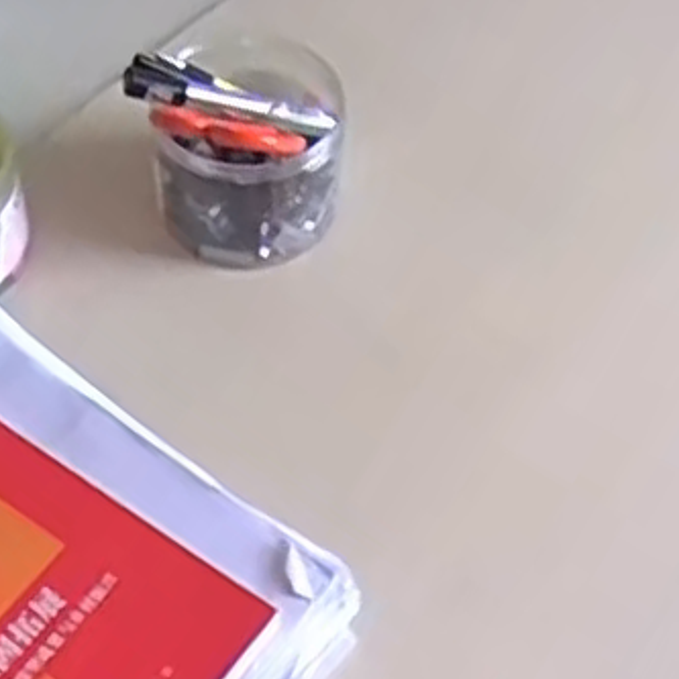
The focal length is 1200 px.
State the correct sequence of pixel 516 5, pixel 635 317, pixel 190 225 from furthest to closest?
1. pixel 516 5
2. pixel 635 317
3. pixel 190 225

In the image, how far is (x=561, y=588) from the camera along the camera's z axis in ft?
3.067

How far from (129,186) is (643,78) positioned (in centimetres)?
62.7

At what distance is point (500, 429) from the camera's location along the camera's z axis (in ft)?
2.924

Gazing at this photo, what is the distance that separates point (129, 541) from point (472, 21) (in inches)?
34.27

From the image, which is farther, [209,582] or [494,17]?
[494,17]

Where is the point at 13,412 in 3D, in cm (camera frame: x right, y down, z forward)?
(-16.3, 3.6, 58.8)

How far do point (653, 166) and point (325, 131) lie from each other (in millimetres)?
599

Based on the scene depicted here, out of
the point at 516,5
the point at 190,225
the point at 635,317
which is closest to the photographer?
the point at 190,225

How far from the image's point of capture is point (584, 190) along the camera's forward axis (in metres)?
1.315

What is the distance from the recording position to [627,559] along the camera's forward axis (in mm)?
935

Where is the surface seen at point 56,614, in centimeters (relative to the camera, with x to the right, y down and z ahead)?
(-12.7, 12.3, 52.3)

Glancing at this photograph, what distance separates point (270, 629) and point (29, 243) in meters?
0.343

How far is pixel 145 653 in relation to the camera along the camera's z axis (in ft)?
1.688

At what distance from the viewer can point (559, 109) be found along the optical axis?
4.235 feet

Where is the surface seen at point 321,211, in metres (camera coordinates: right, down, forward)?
(-0.012, -0.081, 0.769)

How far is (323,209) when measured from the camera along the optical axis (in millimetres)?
770

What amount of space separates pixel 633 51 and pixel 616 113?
0.214 feet

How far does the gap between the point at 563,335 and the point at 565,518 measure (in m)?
0.141

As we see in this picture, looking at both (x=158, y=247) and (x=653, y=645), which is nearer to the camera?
(x=158, y=247)

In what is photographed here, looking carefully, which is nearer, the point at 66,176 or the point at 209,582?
the point at 209,582

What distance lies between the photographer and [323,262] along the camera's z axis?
79.2cm

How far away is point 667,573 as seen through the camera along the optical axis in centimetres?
93.3
